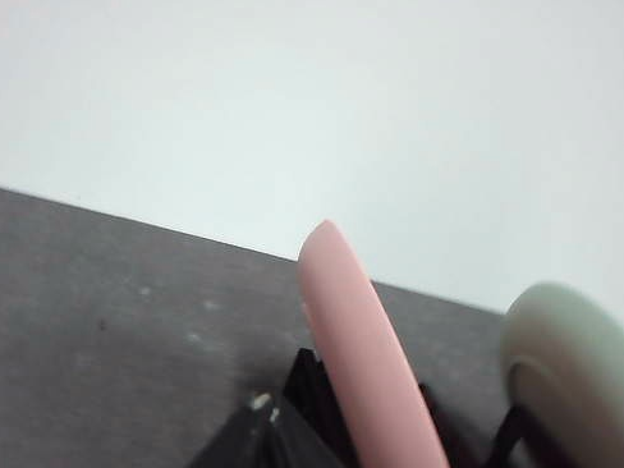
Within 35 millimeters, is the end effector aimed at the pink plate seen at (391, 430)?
No
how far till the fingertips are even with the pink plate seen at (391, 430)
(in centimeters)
8.3
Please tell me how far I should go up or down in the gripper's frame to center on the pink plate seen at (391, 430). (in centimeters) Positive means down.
6.3
